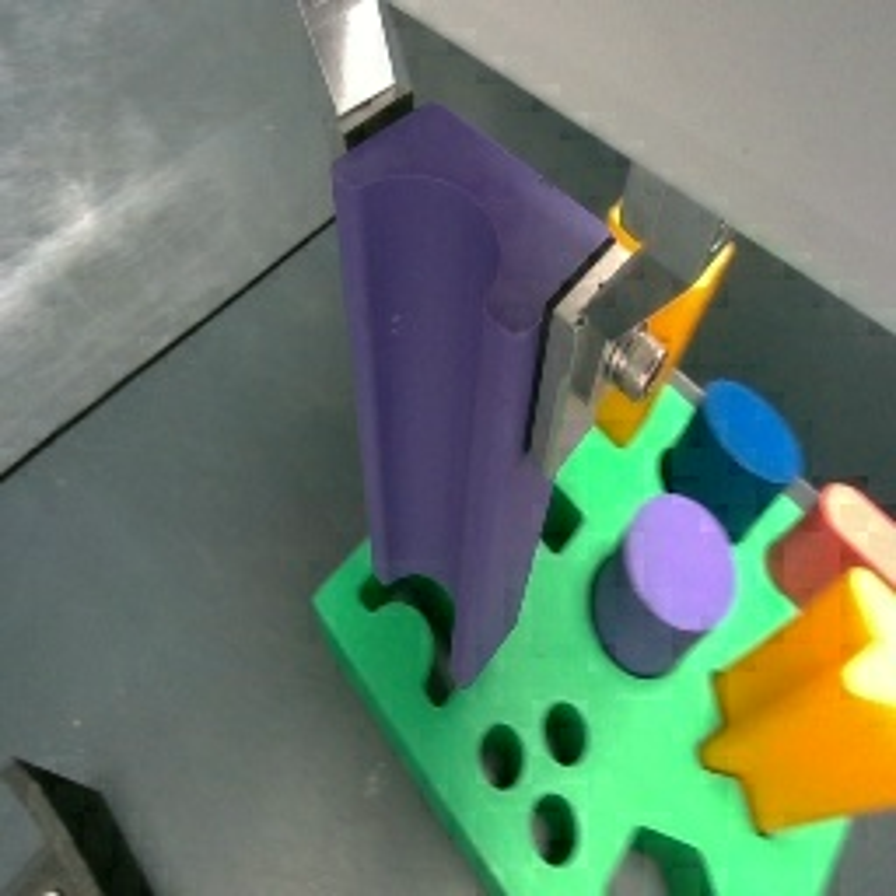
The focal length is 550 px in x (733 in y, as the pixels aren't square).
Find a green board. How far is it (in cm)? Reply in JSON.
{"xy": [526, 813], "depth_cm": 24.1}
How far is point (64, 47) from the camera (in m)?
0.354
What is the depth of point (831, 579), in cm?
26.5
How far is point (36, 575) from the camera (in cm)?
32.2
